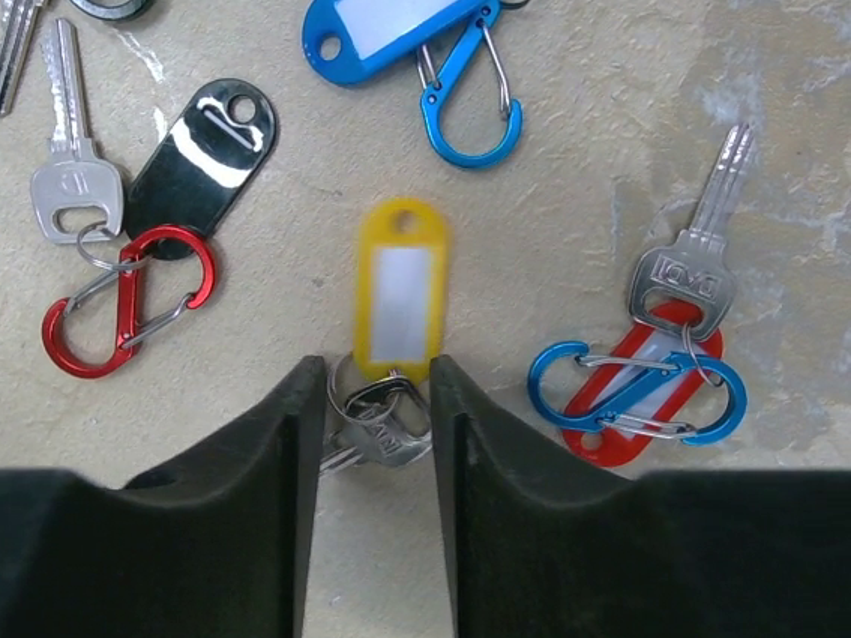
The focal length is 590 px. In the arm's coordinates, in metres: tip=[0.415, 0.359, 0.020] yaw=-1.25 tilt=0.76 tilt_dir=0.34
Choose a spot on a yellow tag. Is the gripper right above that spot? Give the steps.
Yellow tag: pixel (398, 288)
Spot straight below the gripper: (376, 365)
Error right in the picture: about 0.005 m
Error up in the picture: about 0.019 m
Picture right, in the arm's axes = (cos(yaw), sin(yaw)) = (cos(-1.25), sin(-1.25)) = (0.315, -0.949)
Picture up, in the arm's axes = (-sin(yaw), cos(yaw)) = (0.949, 0.315)
Move = error right * picture right + error up * picture up = 0.005 * (0.315, -0.949) + 0.019 * (0.949, 0.315) = (0.020, 0.001) m
Target = tip + move = (0.415, 0.359) + (0.020, 0.001) = (0.435, 0.360) m
Length of the move = sqrt(0.020^2 + 0.001^2) = 0.02002 m
Lined up (within 0.02 m)? 0.02002 >= 0.02, so no
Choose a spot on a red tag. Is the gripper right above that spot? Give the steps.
Red tag: pixel (605, 449)
Spot straight below the gripper: (376, 365)
Error right in the picture: about 0.060 m
Error up in the picture: about -0.023 m
Picture right, in the arm's axes = (cos(yaw), sin(yaw)) = (cos(-1.25), sin(-1.25)) = (0.315, -0.949)
Picture up, in the arm's axes = (-sin(yaw), cos(yaw)) = (0.949, 0.315)
Move = error right * picture right + error up * picture up = 0.060 * (0.315, -0.949) + (-0.023) * (0.949, 0.315) = (-0.003, -0.064) m
Target = tip + move = (0.415, 0.359) + (-0.003, -0.064) = (0.412, 0.295) m
Length of the move = sqrt((-0.003)^2 + (-0.064)^2) = 0.064 m
Lined up (within 0.02 m)? 0.064 >= 0.02, so no
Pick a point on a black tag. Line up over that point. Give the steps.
Black tag: pixel (203, 140)
Spot straight below the gripper: (376, 365)
Error right in the picture: about -0.041 m
Error up in the picture: about 0.056 m
Picture right, in the arm's axes = (cos(yaw), sin(yaw)) = (cos(-1.25), sin(-1.25)) = (0.315, -0.949)
Picture up, in the arm's axes = (-sin(yaw), cos(yaw)) = (0.949, 0.315)
Move = error right * picture right + error up * picture up = -0.041 * (0.315, -0.949) + 0.056 * (0.949, 0.315) = (0.040, 0.057) m
Target = tip + move = (0.415, 0.359) + (0.040, 0.057) = (0.455, 0.416) m
Length of the move = sqrt(0.040^2 + 0.057^2) = 0.070 m
Lined up before the move (within 0.02 m)? 0.070 >= 0.02, so no
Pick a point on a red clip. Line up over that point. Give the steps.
Red clip: pixel (123, 305)
Spot straight below the gripper: (376, 365)
Error right in the picture: about -0.063 m
Error up in the picture: about 0.016 m
Picture right, in the arm's axes = (cos(yaw), sin(yaw)) = (cos(-1.25), sin(-1.25)) = (0.315, -0.949)
Picture up, in the arm's axes = (-sin(yaw), cos(yaw)) = (0.949, 0.315)
Move = error right * picture right + error up * picture up = -0.063 * (0.315, -0.949) + 0.016 * (0.949, 0.315) = (-0.005, 0.065) m
Target = tip + move = (0.415, 0.359) + (-0.005, 0.065) = (0.410, 0.424) m
Length of the move = sqrt((-0.005)^2 + 0.065^2) = 0.065 m
Lined up before the move (within 0.02 m)? 0.065 >= 0.02, so no
